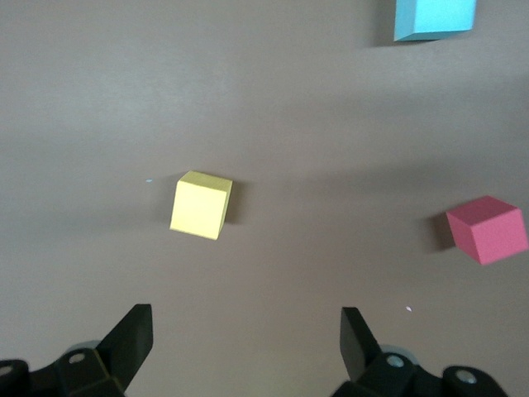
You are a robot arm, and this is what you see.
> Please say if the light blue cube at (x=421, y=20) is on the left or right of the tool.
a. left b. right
b
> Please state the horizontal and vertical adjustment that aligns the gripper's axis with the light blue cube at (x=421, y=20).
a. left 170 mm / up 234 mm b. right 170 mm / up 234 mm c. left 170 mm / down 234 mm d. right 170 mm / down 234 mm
b
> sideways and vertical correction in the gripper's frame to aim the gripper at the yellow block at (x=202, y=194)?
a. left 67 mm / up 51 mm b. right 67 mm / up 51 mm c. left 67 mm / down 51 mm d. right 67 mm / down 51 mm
a
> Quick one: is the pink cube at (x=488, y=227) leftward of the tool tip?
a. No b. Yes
a
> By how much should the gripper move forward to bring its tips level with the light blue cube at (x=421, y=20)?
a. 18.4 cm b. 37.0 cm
a
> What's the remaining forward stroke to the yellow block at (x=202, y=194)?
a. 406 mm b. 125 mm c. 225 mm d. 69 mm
c
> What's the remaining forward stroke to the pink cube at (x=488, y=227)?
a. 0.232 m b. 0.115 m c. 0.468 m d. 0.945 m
a
